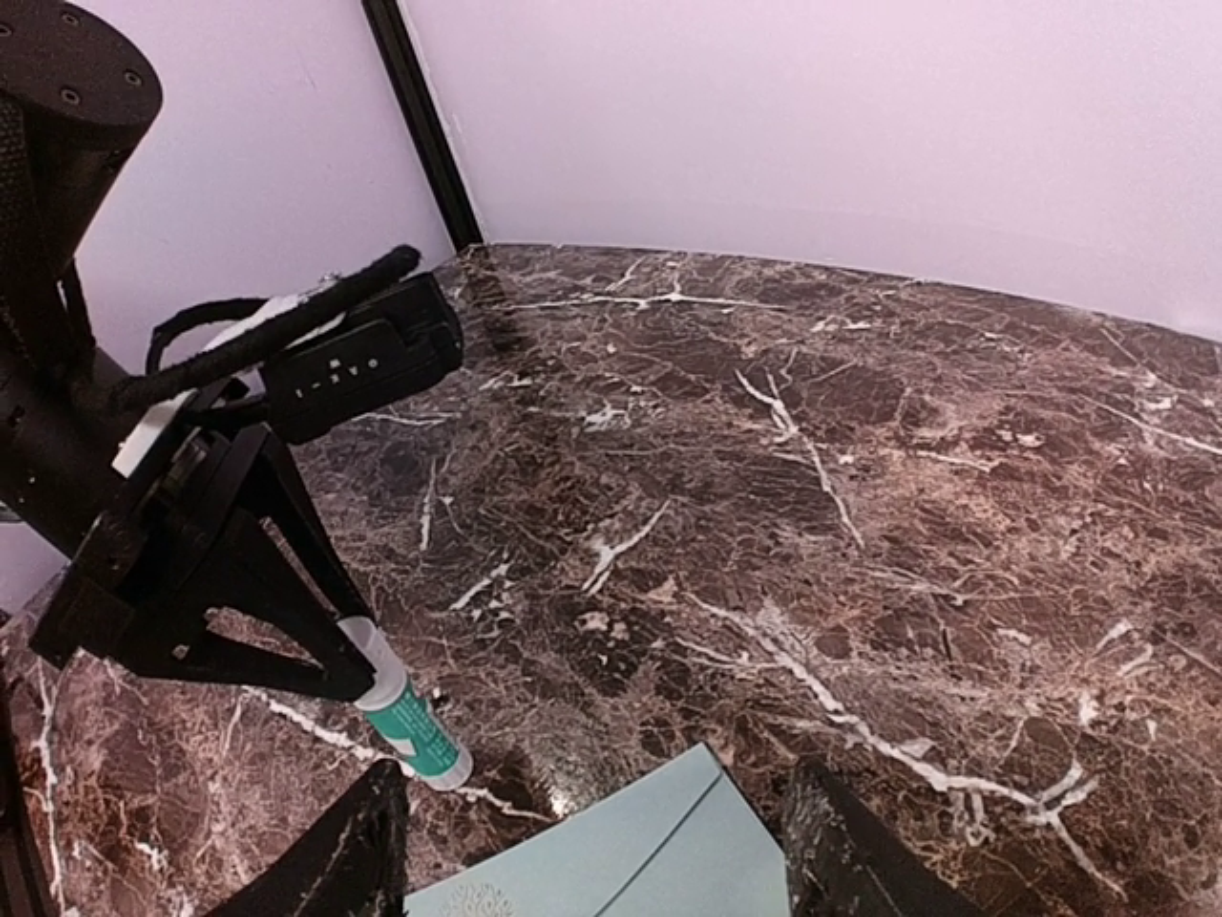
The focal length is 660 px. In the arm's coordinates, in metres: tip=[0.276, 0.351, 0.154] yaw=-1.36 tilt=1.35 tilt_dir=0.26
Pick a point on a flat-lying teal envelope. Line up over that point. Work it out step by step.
Flat-lying teal envelope: pixel (676, 845)
Going straight down, the gripper lands: below the image
Error right in the image ≈ -0.004 m
Error up in the image ≈ 0.036 m
Image right, in the arm's axes = (cos(yaw), sin(yaw)) = (cos(-1.36), sin(-1.36)) = (0.209, -0.978)
Image up, in the arm's axes = (-sin(yaw), cos(yaw)) = (0.978, 0.209)
Move = error right × image right + error up × image up = -0.004 × (0.209, -0.978) + 0.036 × (0.978, 0.209) = (0.034, 0.011) m
Goal = tip + move = (0.276, 0.351) + (0.034, 0.011) = (0.310, 0.362) m
Distance to move = √(0.034² + 0.011²) = 0.036 m
Lined up to begin with (within 0.02 m)? 0.036 ≥ 0.02, so no
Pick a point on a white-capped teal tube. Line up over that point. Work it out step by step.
White-capped teal tube: pixel (401, 715)
Going straight down, the gripper lands: below the image
Error right in the image ≈ -0.093 m
Error up in the image ≈ 0.073 m
Image right, in the arm's axes = (cos(yaw), sin(yaw)) = (cos(-1.36), sin(-1.36)) = (0.209, -0.978)
Image up, in the arm's axes = (-sin(yaw), cos(yaw)) = (0.978, 0.209)
Move = error right × image right + error up × image up = -0.093 × (0.209, -0.978) + 0.073 × (0.978, 0.209) = (0.052, 0.106) m
Goal = tip + move = (0.276, 0.351) + (0.052, 0.106) = (0.328, 0.457) m
Distance to move = √(0.052² + 0.106²) = 0.118 m
Lined up to begin with (within 0.02 m)? 0.118 ≥ 0.02, so no
